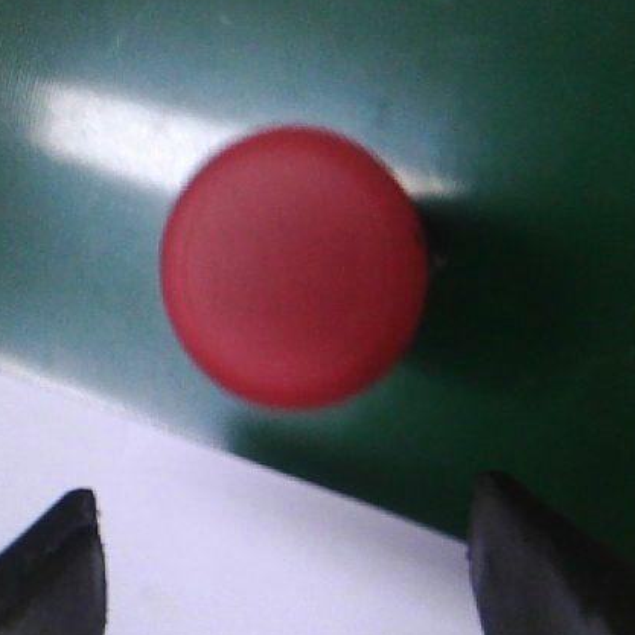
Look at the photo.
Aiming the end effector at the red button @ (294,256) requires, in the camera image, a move up.
